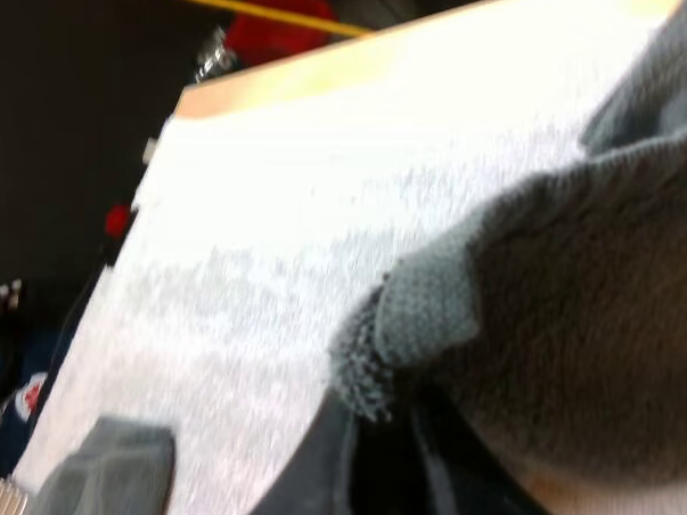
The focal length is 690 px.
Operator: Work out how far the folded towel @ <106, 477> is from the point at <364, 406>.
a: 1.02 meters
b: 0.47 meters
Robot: b
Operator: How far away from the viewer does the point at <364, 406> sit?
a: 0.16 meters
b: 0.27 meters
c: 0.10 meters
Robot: c
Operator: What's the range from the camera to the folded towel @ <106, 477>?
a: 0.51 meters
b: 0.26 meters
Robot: a
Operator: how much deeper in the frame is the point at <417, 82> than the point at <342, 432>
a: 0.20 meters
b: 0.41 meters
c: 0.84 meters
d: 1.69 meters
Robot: b
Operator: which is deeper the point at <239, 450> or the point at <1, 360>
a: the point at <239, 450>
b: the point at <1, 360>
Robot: b
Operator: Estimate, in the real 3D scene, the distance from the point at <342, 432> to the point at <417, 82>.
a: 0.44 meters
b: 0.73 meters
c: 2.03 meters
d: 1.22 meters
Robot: a
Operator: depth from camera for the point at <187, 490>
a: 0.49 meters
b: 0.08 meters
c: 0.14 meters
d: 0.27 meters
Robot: a
